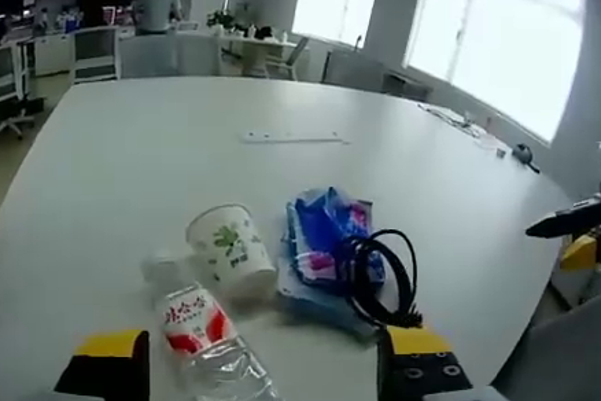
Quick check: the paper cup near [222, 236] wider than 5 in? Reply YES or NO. NO.
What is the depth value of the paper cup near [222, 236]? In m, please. Depth: 0.26 m.
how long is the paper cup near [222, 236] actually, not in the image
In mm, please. That's around 96 mm.
